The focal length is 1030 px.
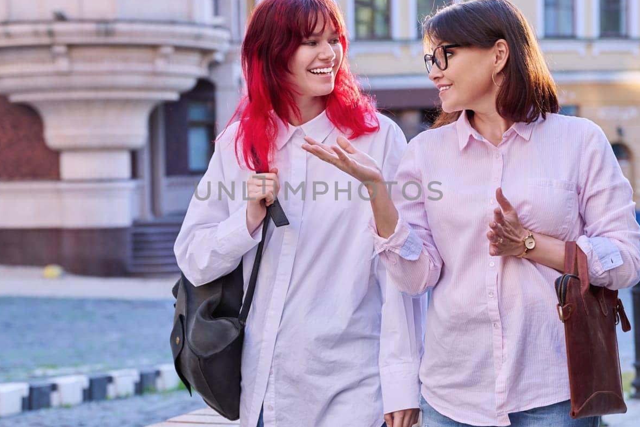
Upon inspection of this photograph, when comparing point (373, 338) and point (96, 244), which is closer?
point (373, 338)

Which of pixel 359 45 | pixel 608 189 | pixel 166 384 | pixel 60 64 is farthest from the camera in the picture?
pixel 359 45

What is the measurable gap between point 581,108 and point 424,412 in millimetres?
22950

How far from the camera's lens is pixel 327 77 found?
301 cm

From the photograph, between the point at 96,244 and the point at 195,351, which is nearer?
the point at 195,351

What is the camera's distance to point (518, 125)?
2843 millimetres

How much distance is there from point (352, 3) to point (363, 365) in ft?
73.1

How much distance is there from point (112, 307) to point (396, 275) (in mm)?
12367

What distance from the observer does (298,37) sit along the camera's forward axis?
300 cm

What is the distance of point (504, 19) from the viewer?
2.85 m

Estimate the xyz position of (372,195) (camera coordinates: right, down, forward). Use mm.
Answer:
(142, -49, 2772)

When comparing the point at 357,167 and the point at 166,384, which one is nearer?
the point at 357,167

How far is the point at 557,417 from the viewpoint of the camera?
8.95 ft

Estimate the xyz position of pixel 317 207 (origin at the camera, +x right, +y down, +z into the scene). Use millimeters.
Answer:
(-8, -18, 2981)

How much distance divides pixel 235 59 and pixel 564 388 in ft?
62.1

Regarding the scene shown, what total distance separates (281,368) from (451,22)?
3.55ft

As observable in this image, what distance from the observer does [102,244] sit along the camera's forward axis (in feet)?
60.4

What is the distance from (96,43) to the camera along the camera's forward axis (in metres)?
17.4

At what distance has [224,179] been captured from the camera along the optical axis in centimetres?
309

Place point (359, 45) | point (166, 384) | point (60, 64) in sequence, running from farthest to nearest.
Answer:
point (359, 45) → point (60, 64) → point (166, 384)

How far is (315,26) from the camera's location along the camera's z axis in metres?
2.99

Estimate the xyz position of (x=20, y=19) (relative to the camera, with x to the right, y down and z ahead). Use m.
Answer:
(-5.11, -3.32, 17.56)

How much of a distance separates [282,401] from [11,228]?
16988mm
